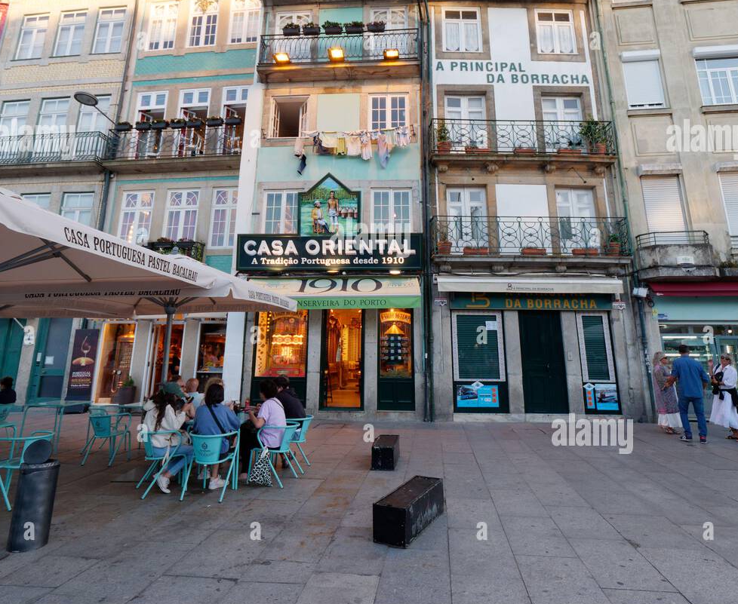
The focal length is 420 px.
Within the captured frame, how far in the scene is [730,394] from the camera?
31.8 ft

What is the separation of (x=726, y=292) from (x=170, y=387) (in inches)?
571

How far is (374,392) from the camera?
12681 millimetres

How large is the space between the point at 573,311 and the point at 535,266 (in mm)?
1748

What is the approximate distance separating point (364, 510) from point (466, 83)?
541 inches

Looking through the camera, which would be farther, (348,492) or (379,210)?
(379,210)

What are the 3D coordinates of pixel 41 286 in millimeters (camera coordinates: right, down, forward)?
(-5116, -269, 6579)

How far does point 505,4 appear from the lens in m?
14.6

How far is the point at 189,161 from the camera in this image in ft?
47.4

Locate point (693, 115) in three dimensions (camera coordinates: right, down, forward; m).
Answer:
(10.60, -6.11, 13.30)

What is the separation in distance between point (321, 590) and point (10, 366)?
16733mm

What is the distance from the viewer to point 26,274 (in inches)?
226

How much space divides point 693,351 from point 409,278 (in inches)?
340

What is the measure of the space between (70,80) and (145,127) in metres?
4.44

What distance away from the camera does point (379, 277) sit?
12.8m

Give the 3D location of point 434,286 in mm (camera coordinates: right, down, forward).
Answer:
(2003, -527, 12866)

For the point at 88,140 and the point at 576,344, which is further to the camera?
the point at 88,140

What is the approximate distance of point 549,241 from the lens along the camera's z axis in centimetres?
1299

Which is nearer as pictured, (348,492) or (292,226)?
(348,492)

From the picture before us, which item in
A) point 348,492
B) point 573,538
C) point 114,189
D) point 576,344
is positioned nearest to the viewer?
point 573,538

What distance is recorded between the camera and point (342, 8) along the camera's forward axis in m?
14.9

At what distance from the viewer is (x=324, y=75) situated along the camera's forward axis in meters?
14.3

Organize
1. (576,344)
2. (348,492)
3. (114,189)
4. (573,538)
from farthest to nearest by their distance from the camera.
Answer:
1. (114,189)
2. (576,344)
3. (348,492)
4. (573,538)
